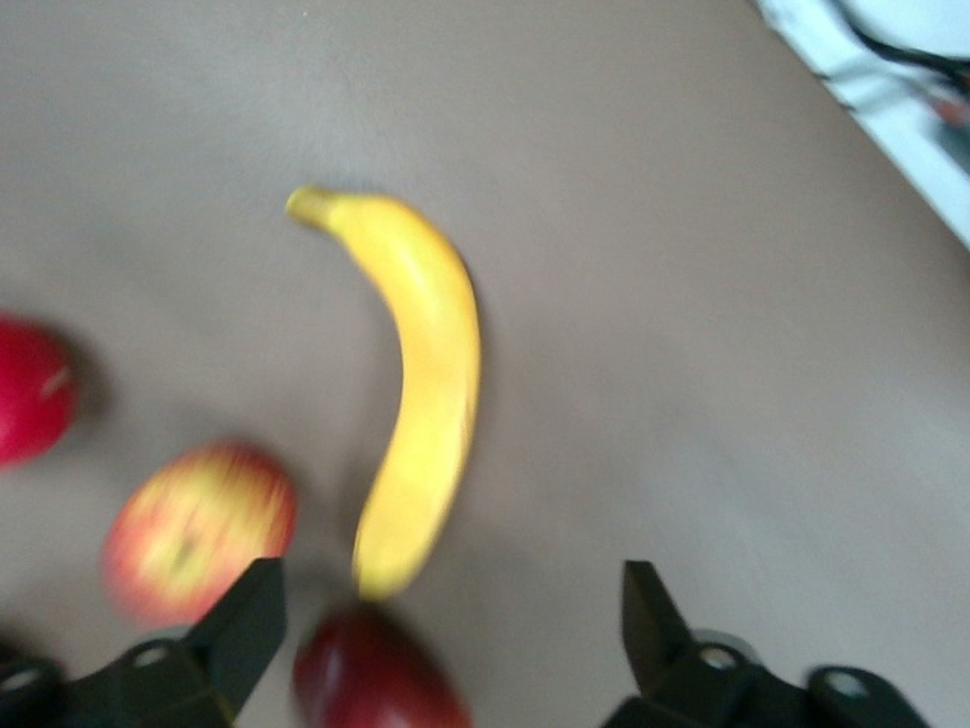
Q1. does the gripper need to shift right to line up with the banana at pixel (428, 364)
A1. no

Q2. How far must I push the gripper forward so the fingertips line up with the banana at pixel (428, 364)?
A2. Roughly 94 millimetres ahead of the tips.

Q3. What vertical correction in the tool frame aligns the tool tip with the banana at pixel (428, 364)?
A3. The gripper should go 57 millimetres up.

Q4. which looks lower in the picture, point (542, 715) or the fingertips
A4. In the picture, point (542, 715) appears lower than the fingertips.

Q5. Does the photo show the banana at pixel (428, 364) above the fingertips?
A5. Yes.

